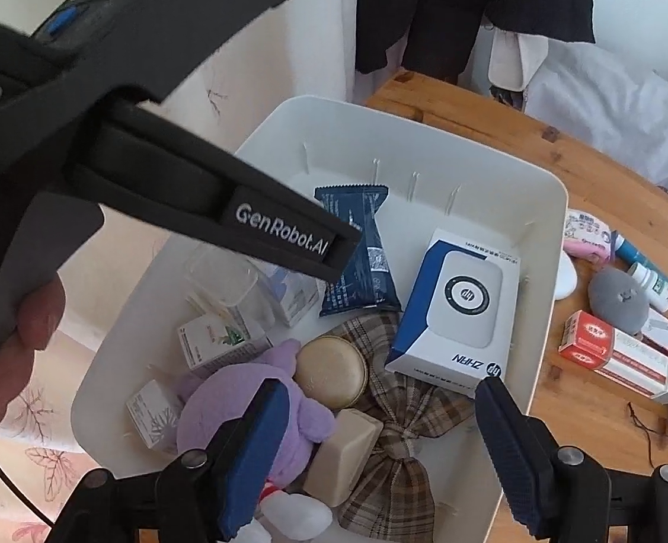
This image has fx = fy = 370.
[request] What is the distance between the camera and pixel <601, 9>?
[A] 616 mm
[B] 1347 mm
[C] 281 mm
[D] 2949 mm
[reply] A
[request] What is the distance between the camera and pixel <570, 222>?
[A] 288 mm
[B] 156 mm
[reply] A
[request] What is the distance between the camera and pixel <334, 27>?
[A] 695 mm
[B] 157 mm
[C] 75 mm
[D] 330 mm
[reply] D
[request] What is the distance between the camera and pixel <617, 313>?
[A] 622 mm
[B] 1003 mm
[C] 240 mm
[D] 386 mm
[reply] C
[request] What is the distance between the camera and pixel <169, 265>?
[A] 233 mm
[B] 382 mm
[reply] A
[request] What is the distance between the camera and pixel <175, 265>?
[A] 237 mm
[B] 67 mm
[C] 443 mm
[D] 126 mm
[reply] A
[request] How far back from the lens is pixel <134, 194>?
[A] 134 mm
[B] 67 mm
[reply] B
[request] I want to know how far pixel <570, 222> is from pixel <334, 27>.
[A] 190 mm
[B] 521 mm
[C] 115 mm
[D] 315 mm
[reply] D
